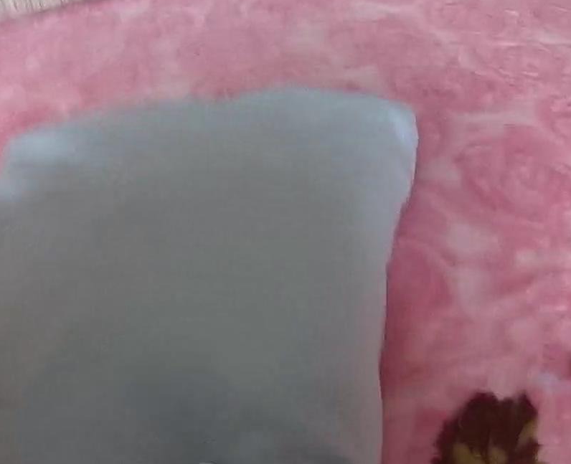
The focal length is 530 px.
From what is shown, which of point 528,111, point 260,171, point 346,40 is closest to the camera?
point 260,171

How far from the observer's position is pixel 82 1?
2.546 ft

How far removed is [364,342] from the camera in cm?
19.5

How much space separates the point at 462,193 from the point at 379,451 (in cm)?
16.2

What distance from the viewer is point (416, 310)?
215mm

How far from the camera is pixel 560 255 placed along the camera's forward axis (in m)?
0.232

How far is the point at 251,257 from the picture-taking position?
0.197 meters

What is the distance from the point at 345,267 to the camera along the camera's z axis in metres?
0.216

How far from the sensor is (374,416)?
168 millimetres

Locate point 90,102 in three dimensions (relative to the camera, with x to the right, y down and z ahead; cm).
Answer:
(-18.0, -12.9, 47.6)

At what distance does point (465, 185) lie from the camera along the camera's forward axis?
28.1cm

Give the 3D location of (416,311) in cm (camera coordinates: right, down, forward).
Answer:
(5.4, 3.2, 21.5)

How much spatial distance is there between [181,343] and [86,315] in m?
0.044

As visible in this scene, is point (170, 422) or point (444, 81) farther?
point (444, 81)

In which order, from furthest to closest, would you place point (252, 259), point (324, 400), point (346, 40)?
point (346, 40), point (252, 259), point (324, 400)

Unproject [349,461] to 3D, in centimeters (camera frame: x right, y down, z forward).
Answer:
(1.9, 6.7, 14.7)

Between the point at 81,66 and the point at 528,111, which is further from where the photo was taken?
the point at 81,66

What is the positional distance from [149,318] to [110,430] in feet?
0.140

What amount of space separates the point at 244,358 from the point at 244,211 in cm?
6.7

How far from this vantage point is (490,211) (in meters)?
0.261

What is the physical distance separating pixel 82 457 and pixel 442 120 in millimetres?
298

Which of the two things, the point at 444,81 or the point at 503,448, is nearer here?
the point at 503,448

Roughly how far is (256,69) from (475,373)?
1.174 ft
